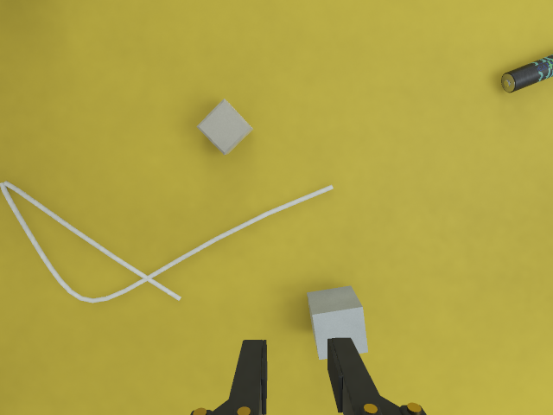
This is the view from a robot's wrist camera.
Q1. Has the cube at [337, 318] got more than 350 mm of space between it and the camera? (yes/no)
A1. no

Q2. What's the depth to the battery at [528, 74] in millimeters? No need to be exact. Just the number.
A2. 234

Q3. Tell me the distance from the camera to pixel [119, 387]. [millimeters] No need to be exact. Just the number.
A3. 290

Q4. Compare the depth of pixel [455, 192] and the block at [225, 127]; which is closer to the camera?
A4. block at [225, 127]

Q5. how much behind pixel [62, 55] is pixel [162, 383]
[millimeters] No need to be exact. Just the number.
A5. 51

Q6. Which has more distance from the camera: pixel [62, 101] or pixel [388, 349]?
A6. pixel [388, 349]

Q7. Looking at this photo, what's the depth of pixel [238, 118] in millimeters? No need to be exact. Just the number.
A7. 225

Q8. Length of the straight line joining the block at [225, 127] and the battery at [528, 74] in millimeters? No need to be exact. Just the number.
A8. 207

